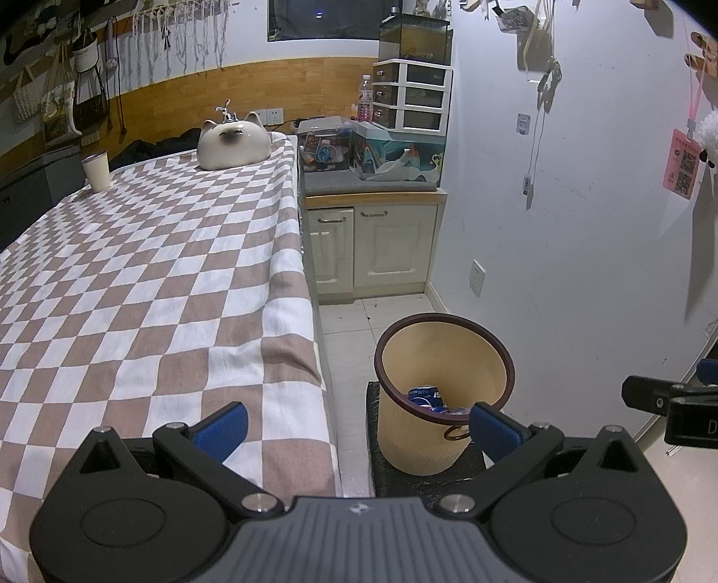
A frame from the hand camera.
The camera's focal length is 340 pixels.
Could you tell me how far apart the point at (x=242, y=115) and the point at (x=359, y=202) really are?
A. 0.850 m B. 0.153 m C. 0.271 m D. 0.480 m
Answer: A
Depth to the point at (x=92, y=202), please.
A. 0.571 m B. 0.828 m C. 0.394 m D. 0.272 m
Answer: A
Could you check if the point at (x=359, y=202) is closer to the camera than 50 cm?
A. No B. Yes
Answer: A
